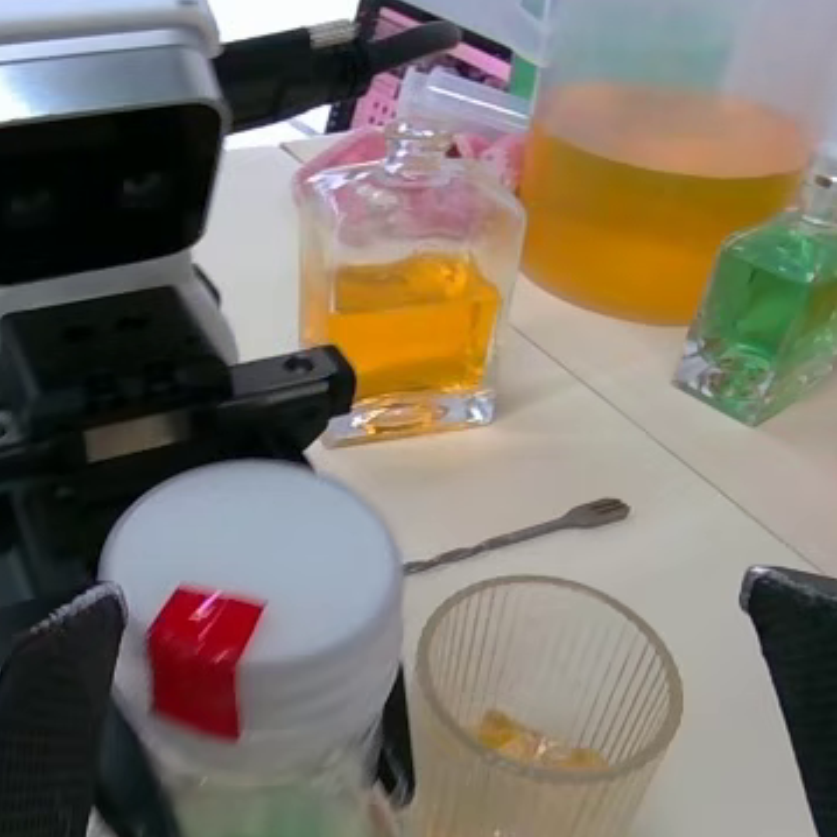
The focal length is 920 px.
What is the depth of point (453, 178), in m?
0.39
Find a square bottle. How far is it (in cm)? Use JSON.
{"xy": [409, 301], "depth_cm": 41.3}
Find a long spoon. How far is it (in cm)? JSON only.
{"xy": [521, 535], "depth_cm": 40.5}
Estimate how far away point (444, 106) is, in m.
0.67
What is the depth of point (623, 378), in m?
0.51
